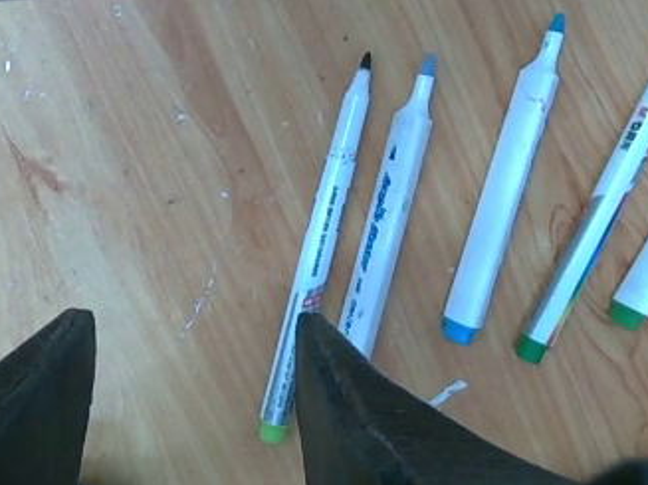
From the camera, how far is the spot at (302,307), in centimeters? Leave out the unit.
25.8

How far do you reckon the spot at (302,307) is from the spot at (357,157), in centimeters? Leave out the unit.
5.3

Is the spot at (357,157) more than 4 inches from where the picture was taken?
Yes

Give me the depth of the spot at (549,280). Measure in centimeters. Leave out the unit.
27.6

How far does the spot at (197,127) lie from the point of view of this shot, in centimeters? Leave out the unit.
25.2

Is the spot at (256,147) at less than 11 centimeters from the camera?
No

